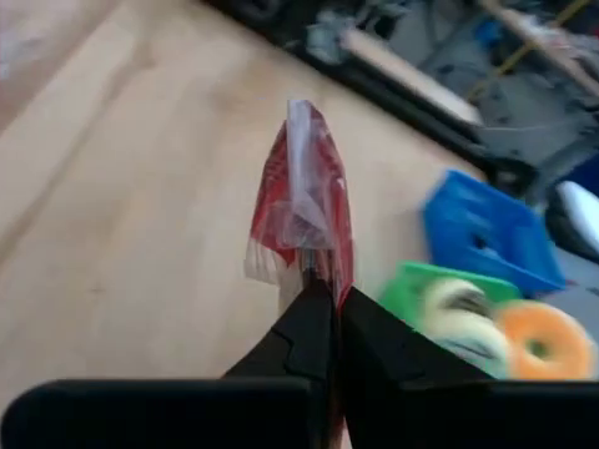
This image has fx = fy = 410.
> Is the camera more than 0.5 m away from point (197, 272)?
No
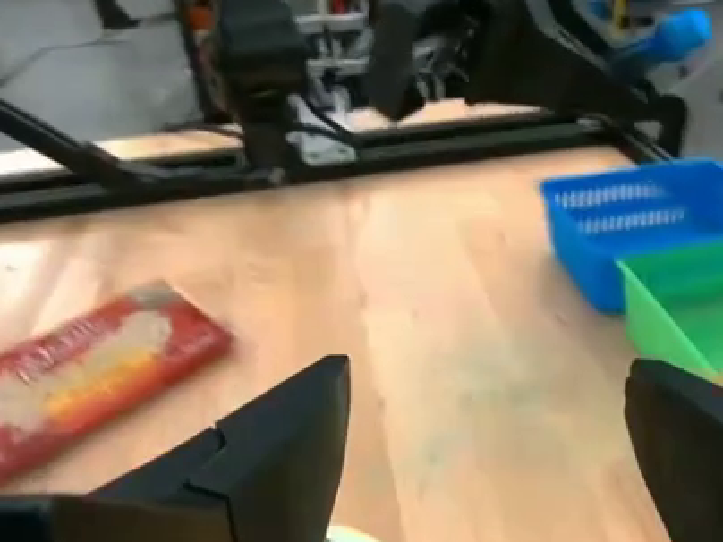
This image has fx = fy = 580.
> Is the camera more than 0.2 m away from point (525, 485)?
Yes
